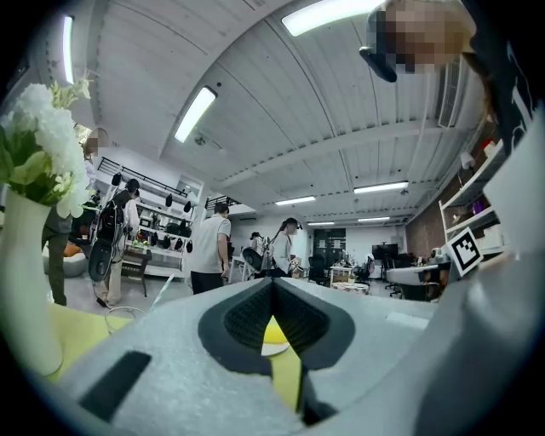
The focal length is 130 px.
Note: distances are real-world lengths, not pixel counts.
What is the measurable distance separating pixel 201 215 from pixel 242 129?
243.9cm

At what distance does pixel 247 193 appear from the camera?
4.518 meters

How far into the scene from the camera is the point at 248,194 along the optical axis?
4.593 meters

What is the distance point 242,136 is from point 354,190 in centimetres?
268.2

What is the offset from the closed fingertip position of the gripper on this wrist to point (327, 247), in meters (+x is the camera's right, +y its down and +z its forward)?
(2.256, 1.316, 4.974)

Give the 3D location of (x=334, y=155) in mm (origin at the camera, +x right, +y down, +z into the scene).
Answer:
(1211, -1188, 2296)

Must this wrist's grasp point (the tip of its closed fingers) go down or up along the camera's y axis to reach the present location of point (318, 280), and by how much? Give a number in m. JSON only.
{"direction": "down", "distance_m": 1.844}

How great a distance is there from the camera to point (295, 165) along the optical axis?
278.8cm

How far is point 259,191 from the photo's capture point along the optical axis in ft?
13.820

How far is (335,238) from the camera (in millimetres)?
5078

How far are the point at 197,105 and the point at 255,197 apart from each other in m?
3.698

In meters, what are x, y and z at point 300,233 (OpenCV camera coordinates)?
(1.160, 0.824, 5.487)

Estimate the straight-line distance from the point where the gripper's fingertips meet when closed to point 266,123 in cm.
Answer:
233.6

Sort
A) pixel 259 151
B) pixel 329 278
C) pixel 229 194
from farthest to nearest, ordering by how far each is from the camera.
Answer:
pixel 229 194
pixel 329 278
pixel 259 151

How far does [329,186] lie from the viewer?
3.360m

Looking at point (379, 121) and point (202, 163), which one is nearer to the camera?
point (379, 121)

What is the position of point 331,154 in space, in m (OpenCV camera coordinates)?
(1.154, -1.199, 2.292)

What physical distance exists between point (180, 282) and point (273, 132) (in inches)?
148.13

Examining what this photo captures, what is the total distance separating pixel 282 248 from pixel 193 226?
257.3 cm

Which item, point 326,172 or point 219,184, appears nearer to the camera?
point 326,172

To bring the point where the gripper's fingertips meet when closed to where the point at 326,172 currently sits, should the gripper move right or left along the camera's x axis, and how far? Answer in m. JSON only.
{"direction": "right", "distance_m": 1.249}

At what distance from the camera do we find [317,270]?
3.558m

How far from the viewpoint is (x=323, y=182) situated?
10.709 ft

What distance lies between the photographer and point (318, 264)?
11.789ft

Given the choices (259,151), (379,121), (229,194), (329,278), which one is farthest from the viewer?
(229,194)

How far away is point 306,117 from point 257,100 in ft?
2.496

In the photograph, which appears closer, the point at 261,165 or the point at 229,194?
the point at 261,165
